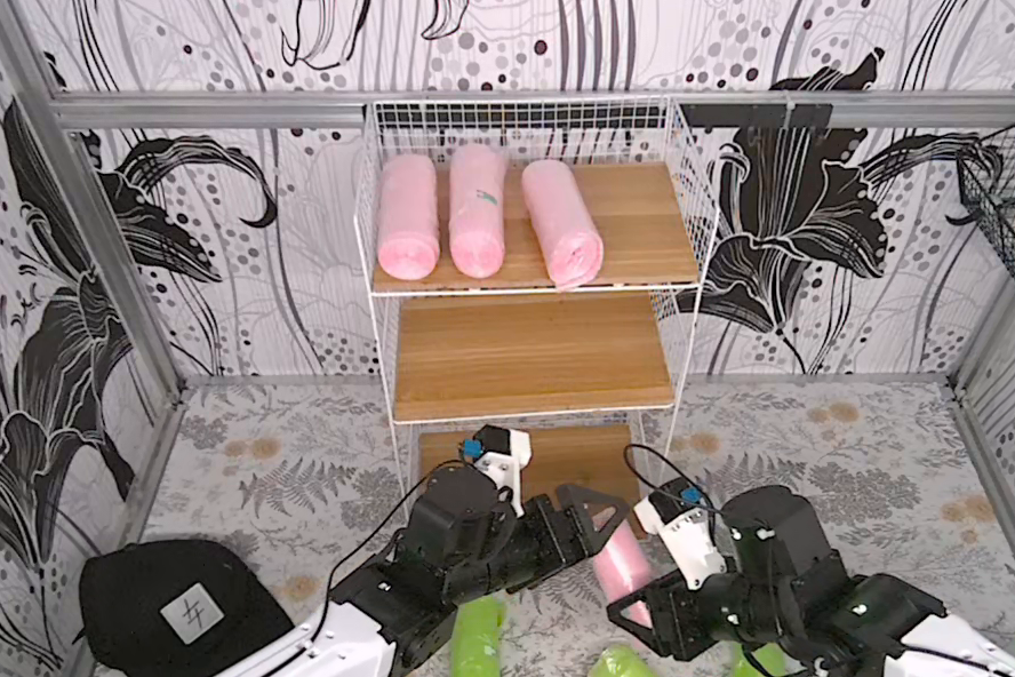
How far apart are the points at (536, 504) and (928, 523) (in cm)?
62.6
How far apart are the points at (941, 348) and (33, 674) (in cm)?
128.3
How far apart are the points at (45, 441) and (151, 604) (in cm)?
23.4
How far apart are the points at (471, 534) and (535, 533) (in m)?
0.09
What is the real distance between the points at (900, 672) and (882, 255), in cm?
74.2
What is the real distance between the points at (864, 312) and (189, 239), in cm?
93.4
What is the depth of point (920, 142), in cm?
99.8
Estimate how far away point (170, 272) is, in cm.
113.0
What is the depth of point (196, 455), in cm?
115.0
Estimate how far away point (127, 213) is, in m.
1.06
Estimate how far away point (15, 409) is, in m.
0.91
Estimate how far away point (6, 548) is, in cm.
89.2
